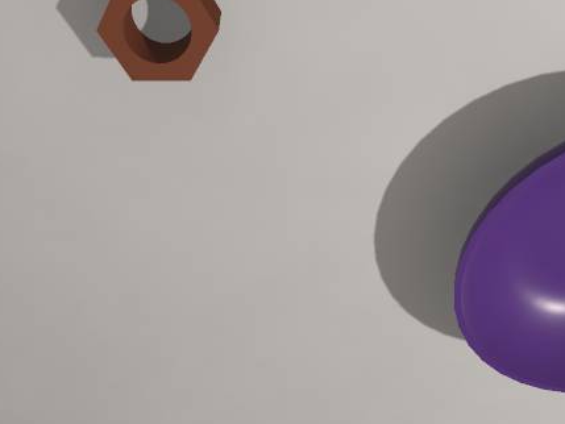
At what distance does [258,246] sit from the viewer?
0.335 metres

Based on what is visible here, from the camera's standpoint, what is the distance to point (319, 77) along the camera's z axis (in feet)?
0.942

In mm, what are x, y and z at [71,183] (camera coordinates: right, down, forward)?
(-96, -13, 312)

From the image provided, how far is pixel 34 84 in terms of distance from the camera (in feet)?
0.935

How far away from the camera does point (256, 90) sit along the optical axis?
28.9cm

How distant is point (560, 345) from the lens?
35.1 cm

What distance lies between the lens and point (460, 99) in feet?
0.966

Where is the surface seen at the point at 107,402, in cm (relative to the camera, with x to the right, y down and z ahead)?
(-10.3, 11.2, 39.8)

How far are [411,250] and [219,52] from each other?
133 mm

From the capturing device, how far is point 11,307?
1.162ft

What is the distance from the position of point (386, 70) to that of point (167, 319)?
0.555 feet

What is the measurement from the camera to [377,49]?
281mm
